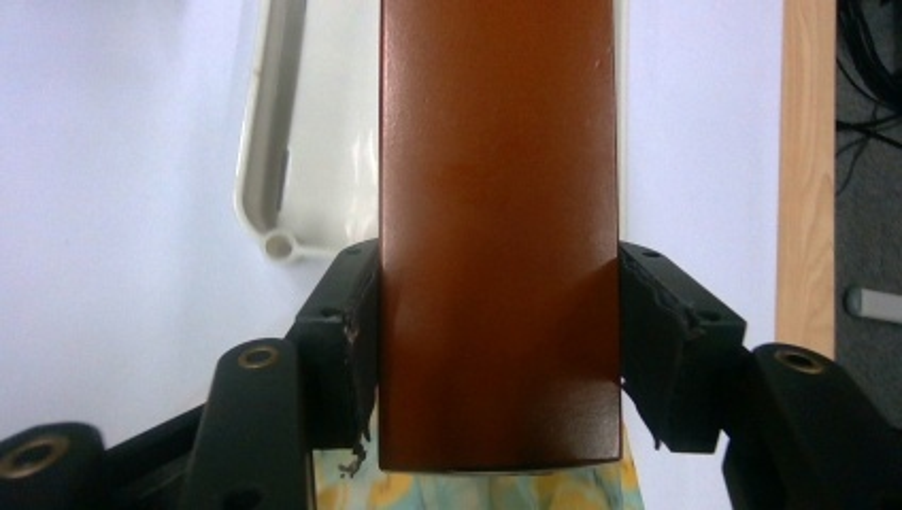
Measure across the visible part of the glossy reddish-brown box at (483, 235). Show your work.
True size ≈ 4.5 cm
Edge pixels: (381, 235), (615, 235)
Size in the image = 615 − 381 = 234 px
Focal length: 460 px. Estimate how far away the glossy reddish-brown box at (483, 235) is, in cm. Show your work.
Depth = focal length × true size ÷ size in the image = 460 × 4.5 ÷ 234 = 8.8 cm
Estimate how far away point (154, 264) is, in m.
0.239
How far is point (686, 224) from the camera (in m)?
0.315
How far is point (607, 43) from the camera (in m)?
0.092
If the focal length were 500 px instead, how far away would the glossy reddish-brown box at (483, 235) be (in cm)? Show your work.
Depth = focal length × true size ÷ size in the image = 500 × 4.5 ÷ 234 = 9.6 cm
